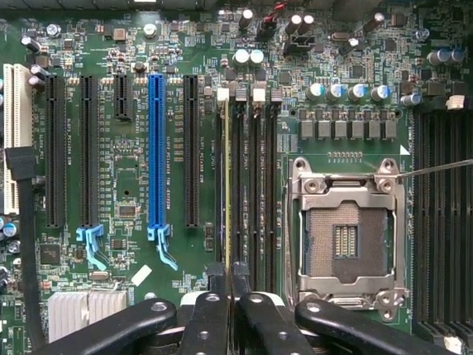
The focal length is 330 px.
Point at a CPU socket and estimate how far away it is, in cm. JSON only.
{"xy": [346, 223], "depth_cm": 20.0}
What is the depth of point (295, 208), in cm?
20.0
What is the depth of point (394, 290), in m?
0.20
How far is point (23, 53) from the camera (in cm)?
19.7
